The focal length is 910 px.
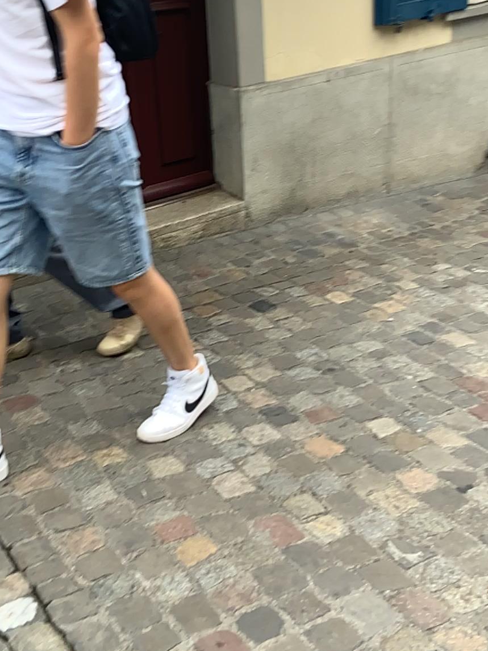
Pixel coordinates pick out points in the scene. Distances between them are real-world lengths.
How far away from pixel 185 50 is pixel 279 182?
75 cm

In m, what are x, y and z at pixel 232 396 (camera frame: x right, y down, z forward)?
(-0.04, 0.21, 2.75)

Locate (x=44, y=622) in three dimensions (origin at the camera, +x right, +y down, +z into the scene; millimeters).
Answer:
(-406, 602, 1889)

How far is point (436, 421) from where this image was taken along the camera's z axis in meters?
2.63

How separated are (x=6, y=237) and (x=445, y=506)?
124 centimetres

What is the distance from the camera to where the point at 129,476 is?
2.36 metres

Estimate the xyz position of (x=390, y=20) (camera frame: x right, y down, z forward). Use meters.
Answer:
(0.71, -1.47, 4.31)

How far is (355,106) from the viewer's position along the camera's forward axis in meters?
4.36

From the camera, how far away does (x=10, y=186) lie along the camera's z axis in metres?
2.04

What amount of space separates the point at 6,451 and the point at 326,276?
1.60 meters

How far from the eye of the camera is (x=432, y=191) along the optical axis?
4669mm

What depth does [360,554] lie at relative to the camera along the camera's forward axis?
2.10 m

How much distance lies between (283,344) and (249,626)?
1.32 meters

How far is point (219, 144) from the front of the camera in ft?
13.2

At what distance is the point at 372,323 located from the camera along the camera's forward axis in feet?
10.6

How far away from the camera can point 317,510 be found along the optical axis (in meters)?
2.24

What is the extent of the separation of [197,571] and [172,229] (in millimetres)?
2125
